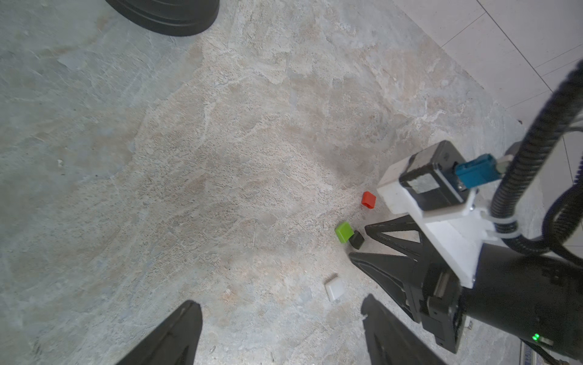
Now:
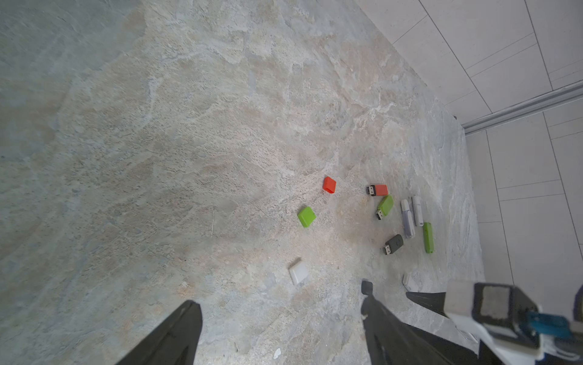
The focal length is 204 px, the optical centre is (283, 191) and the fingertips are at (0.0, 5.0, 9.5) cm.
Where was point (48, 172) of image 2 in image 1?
[126, 187]
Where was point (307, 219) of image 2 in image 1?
[344, 234]
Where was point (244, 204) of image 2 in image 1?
[283, 218]
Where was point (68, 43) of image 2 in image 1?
[144, 79]
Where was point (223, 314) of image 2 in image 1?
[261, 323]
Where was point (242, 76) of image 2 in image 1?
[284, 95]
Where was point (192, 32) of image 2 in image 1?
[241, 58]
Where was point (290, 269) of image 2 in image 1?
[326, 284]
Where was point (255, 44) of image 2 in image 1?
[297, 63]
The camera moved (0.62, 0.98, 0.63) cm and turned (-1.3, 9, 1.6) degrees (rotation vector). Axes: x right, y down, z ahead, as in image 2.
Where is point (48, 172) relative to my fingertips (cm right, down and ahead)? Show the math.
Same point in image 1: (126, 187)
Lens distortion: small
Without the rotation = (126, 187) rotated by (1.3, -9, -1.6) degrees = (67, 187)
Shift in x = 67 - 48 = 19 px
Pixels from centre = 67 - 283 = -216 px
Depth = (focal length * move right - pixels from centre * move ahead) / shift = (204 * 0.62 - (-216) * 0.63) / 19 = (126.48 - (-136.08)) / 19 = 262.56 / 19 = 13.8 cm
Right of the camera = (x - centre x) * depth / focal length = (48 - 283) * 13.8 / 204 = -15.9 cm
Down from the camera = (y - centre y) * depth / focal length = (172 - 191) * 13.8 / 204 = -1.3 cm
From the fingertips = (right, down, depth) - fingertips = (-15.9, -1.3, 13.8) - (0.0, 5.0, 9.5) = (-15.9, -6.3, 4.3) cm
Between the fingers? no
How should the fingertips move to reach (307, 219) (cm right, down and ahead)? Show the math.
Same point in image 1: (344, 234)
Lens distortion: small
Without the rotation = (344, 234) rotated by (1.3, -9, -1.6) degrees = (311, 227)
Shift in y = 227 - 219 = 8 px, too small to triangulate
Estimated depth ~ 23.5 cm
Right of the camera = (x - centre x) * depth / focal length = (307 - 283) * 23.5 / 204 = 2.8 cm
Down from the camera = (y - centre y) * depth / focal length = (219 - 191) * 23.5 / 204 = 3.2 cm
From the fingertips = (right, down, depth) - fingertips = (2.8, 3.2, 23.5) - (0.0, 5.0, 9.5) = (2.8, -1.8, 14.0) cm
Between the fingers? no
